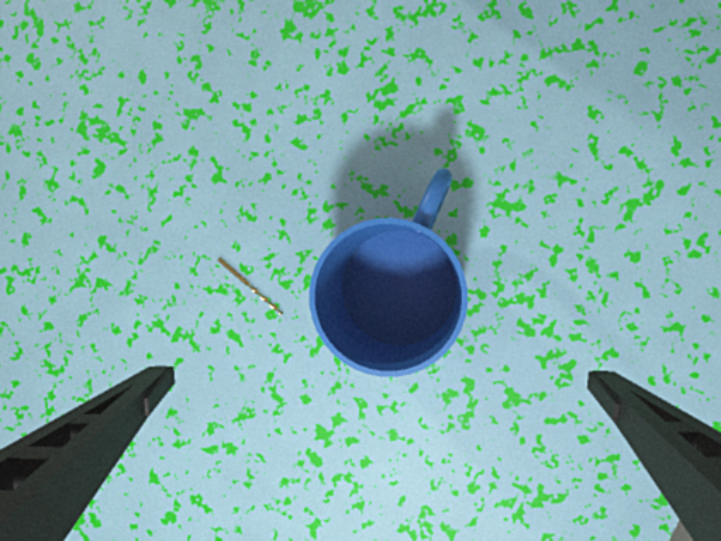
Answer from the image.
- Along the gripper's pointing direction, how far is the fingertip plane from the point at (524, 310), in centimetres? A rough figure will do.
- 25 centimetres.
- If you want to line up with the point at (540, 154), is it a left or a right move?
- Right.
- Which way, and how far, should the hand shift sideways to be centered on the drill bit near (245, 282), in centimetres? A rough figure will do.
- 9 centimetres to the left.
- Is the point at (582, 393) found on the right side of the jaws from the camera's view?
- Yep.
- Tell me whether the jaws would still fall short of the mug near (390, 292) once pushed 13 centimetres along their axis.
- Yep.
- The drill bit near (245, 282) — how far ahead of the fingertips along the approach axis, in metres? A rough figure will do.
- 0.26 metres.
